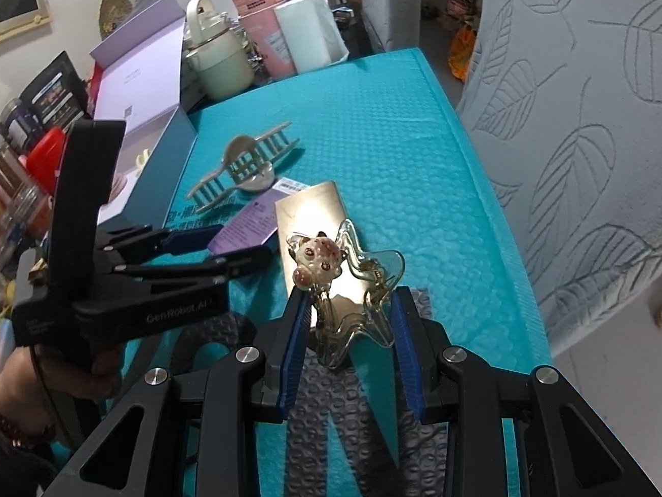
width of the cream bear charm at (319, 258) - 1.7 centimeters
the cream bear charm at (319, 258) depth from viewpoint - 10.8 centimeters
